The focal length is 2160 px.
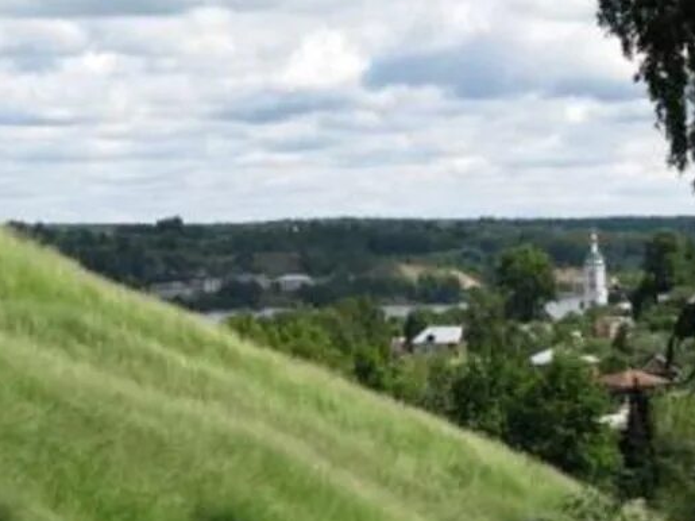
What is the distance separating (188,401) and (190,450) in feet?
11.0

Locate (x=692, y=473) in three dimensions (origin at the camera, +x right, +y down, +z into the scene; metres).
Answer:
(1.81, 1.11, 11.30)

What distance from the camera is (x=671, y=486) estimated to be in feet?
41.6

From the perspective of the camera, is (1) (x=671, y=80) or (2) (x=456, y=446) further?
(2) (x=456, y=446)

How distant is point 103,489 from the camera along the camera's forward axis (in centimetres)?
1406

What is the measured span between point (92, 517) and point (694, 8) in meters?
5.67

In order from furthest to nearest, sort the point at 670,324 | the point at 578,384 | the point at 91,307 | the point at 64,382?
the point at 578,384, the point at 91,307, the point at 64,382, the point at 670,324

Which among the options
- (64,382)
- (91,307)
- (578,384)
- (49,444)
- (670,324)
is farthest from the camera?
(578,384)

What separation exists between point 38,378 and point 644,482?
5208 mm

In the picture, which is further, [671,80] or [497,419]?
[497,419]

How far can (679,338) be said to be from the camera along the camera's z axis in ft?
10.5

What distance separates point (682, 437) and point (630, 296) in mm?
12233

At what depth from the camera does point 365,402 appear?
26614mm

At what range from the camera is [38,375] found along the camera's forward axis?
16.7 m

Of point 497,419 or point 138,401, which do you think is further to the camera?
point 497,419

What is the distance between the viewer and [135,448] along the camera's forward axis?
15.9m

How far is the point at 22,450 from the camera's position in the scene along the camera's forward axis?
14013mm

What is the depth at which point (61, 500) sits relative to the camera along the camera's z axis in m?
13.3

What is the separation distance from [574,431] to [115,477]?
4812 centimetres

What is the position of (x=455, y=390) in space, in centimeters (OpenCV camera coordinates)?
(340, 410, 6799)

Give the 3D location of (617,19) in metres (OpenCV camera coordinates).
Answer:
(2.03, -1.81, 16.25)

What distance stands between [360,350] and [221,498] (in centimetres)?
5538

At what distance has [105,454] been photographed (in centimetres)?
1503
